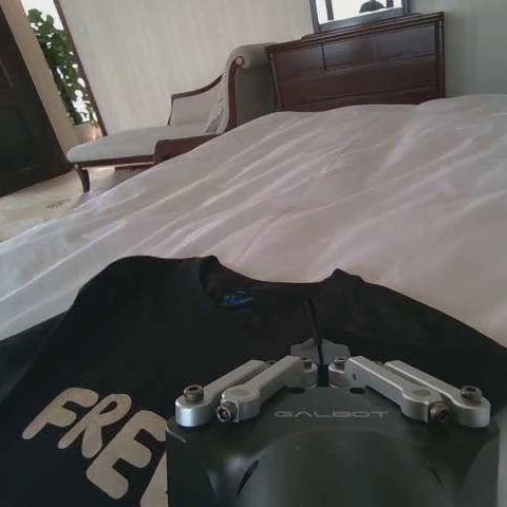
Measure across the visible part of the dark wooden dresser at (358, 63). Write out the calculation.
Physical size ~ 112.8 cm
Opposite edges: (273, 71), (444, 56)
Apparent size = sqrt((444 - 273)**2 + (71 - 56)**2) = 172 px
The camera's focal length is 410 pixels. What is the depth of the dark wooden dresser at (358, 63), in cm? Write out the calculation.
Distance = focal length * physical size / apparent size = 410 * 112.8 / 172 = 268.9 cm
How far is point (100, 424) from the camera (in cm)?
29.8
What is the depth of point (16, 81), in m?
4.166
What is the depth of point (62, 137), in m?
4.635
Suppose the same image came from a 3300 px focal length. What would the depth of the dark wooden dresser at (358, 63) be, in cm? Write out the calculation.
Distance = focal length * physical size / apparent size = 3300 * 112.8 / 172 = 2164.2 cm
